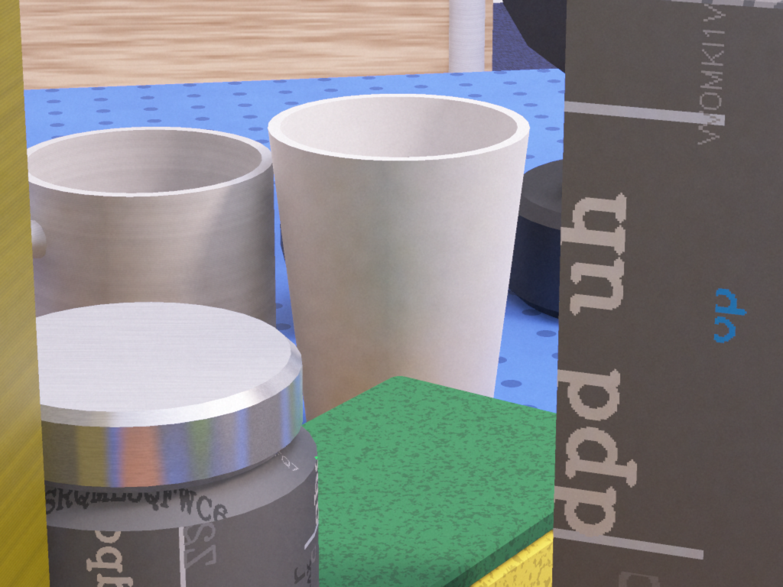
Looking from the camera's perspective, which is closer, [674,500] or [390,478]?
[674,500]

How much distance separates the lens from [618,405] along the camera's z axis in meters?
0.414

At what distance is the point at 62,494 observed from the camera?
396mm

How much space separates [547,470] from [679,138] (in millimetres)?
136

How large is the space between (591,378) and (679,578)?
0.041 metres

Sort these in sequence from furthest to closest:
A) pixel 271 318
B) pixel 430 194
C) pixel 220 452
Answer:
pixel 271 318 > pixel 430 194 > pixel 220 452

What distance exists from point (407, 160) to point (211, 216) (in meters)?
0.057

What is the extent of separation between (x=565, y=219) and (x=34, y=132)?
57.1 centimetres

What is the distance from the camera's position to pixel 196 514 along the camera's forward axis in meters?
0.395

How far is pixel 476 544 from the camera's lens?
1.565ft

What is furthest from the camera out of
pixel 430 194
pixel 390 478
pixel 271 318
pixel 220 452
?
pixel 271 318

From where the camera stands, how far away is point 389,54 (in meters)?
1.791

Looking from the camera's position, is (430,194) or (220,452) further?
(430,194)

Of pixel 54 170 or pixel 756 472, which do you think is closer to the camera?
pixel 756 472

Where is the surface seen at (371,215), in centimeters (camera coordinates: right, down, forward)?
(-0.5, -1.9, 56.7)

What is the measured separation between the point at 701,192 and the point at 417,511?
0.124 m

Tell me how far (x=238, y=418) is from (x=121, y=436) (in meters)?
0.021

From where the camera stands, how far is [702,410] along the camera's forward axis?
0.409 meters

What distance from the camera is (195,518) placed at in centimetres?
39.5

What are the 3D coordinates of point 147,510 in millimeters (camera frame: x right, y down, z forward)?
(-42, 37, 394)

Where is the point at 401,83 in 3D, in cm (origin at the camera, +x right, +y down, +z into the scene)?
(0.5, -9.3, 102.7)

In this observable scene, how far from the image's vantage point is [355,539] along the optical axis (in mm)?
479

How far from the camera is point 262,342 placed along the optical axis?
42.1 centimetres
